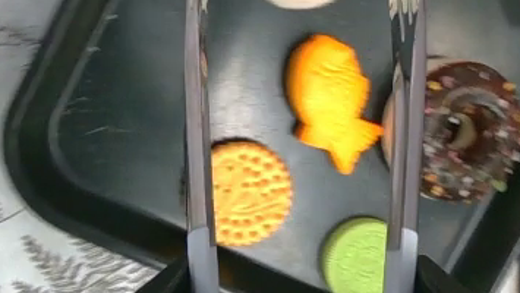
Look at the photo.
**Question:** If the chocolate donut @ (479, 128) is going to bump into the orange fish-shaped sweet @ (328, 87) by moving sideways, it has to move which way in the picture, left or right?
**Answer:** left

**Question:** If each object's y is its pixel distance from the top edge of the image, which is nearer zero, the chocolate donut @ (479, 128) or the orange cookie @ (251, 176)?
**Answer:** the chocolate donut

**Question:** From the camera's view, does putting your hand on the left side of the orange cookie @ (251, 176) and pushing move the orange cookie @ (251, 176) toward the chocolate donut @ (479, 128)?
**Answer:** yes

